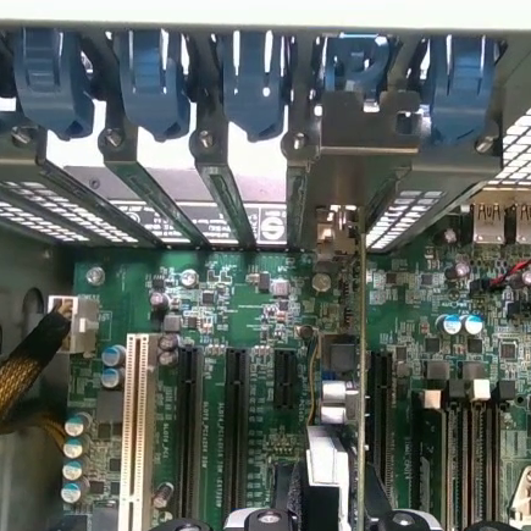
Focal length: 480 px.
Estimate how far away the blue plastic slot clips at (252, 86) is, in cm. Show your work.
Actual size ≈ 1.1 cm
Edge pixels: (223, 87), (280, 86)
Size in the image = √((280 − 223)² + (87 − 86)²) = 57 px
Distance = focal length × actual size ÷ size in the image = 480 × 1.1 ÷ 57 = 9.3 cm
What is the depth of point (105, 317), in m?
0.214
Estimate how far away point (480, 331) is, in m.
0.212
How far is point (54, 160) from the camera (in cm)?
11.1
